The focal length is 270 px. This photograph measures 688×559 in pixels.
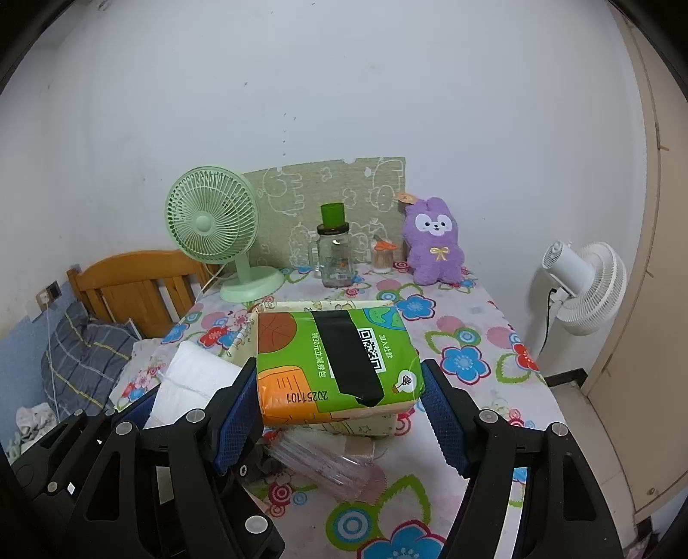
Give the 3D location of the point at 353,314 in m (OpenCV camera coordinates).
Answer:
(0.005, 0.010, 0.126)

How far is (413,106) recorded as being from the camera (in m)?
0.51

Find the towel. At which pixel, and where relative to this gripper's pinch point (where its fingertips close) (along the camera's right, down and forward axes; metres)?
[194,383], offset (-0.074, 0.007, -0.018)

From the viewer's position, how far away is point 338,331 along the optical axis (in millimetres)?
117

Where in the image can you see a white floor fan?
(589,288)

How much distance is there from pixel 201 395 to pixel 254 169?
0.66 meters

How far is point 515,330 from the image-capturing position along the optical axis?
0.81 metres

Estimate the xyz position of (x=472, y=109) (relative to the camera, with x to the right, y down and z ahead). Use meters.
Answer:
(0.335, -0.473, 0.495)

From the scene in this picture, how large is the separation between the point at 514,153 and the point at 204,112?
2.819 ft

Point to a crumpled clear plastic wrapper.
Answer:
[327,456]

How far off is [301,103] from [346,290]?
480mm

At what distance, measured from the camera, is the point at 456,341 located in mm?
406

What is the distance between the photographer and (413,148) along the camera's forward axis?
1.871ft

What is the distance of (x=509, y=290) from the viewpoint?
0.74 metres

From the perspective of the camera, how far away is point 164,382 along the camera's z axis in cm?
11.1

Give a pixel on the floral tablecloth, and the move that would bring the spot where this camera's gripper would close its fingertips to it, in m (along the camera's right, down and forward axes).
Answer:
(465,361), offset (0.186, 0.066, 0.235)

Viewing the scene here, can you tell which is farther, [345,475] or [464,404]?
[345,475]

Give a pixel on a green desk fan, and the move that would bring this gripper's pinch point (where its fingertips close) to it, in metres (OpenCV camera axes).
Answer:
(215,241), offset (-0.255, -0.143, 0.354)

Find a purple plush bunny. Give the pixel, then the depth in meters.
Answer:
[434, 250], 0.560 meters

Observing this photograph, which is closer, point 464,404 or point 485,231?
point 464,404

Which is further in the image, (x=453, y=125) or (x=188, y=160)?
(x=188, y=160)

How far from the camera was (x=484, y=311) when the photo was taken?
46.7 centimetres

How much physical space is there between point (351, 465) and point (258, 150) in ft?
2.28
